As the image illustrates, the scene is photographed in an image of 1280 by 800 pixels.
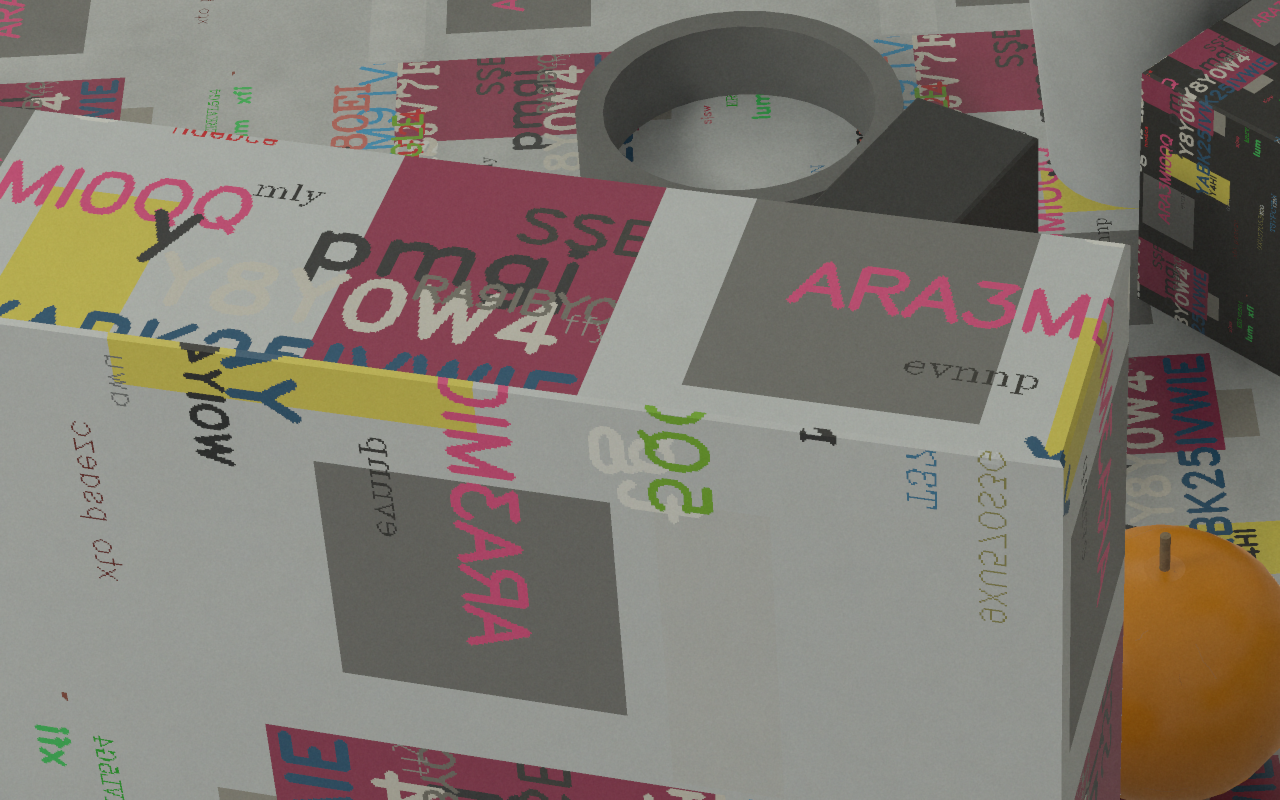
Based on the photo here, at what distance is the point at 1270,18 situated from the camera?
1.159 meters

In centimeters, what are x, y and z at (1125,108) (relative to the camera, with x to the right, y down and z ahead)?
(13.2, -7.9, 119.9)

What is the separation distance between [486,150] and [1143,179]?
201mm

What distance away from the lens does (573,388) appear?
72.2 centimetres

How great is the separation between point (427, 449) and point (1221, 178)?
0.452m

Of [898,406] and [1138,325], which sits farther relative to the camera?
[1138,325]

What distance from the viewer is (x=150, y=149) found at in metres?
0.778

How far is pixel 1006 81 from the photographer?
1273 mm

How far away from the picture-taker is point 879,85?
123.5cm

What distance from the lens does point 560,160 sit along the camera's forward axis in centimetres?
125.7

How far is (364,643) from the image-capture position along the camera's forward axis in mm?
771

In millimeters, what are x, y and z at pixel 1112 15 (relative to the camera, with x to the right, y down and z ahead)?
(126, -102, 1176)

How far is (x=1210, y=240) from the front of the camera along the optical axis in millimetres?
1159

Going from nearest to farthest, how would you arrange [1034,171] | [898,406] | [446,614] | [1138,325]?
[898,406]
[446,614]
[1034,171]
[1138,325]

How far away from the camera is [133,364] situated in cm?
74.2

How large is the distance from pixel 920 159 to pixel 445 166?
1.124 ft

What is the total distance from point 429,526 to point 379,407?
0.086 feet

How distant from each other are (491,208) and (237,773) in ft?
0.391

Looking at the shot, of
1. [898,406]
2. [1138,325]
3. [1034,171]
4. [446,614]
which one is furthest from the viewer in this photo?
[1138,325]

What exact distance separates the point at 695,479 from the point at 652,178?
49.0 centimetres

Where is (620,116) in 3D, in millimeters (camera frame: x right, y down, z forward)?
(-6, -80, 1255)

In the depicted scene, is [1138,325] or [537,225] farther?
[1138,325]

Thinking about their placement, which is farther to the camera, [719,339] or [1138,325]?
[1138,325]
